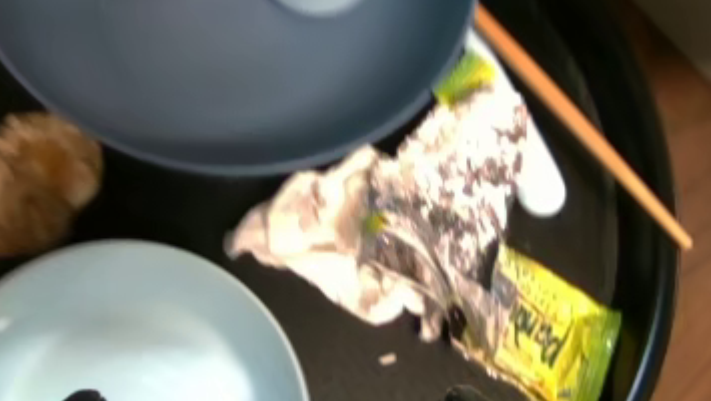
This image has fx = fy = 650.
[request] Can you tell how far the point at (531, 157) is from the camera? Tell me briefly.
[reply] It's 29.0 centimeters away.
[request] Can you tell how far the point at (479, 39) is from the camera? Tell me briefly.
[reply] It's 28.7 centimeters away.
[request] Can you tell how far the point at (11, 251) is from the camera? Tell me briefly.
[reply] It's 21.7 centimeters away.
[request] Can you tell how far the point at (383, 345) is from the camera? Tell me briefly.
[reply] It's 26.3 centimeters away.
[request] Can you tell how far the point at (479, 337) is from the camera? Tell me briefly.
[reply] It's 24.6 centimeters away.
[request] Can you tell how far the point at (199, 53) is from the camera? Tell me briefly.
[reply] It's 27.5 centimeters away.
